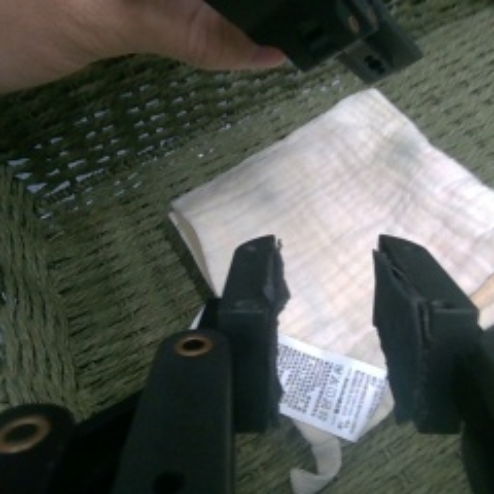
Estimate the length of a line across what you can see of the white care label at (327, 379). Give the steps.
Physical size ≈ 2.8 cm
Endpoints: (311, 424), (336, 355)
Size in pixels = sqrt((336 - 311)^2 + (424 - 355)^2) = 73 px
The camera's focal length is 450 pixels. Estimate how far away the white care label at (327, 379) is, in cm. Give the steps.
Distance = focal length * physical size / size in pixels = 450 * 2.8 / 73 = 17.3 cm
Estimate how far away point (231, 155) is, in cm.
27.9
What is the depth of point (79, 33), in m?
0.120
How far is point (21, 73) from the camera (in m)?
0.125
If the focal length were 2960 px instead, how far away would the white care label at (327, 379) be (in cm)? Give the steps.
Distance = focal length * physical size / size in pixels = 2960 * 2.8 / 73 = 113.5 cm
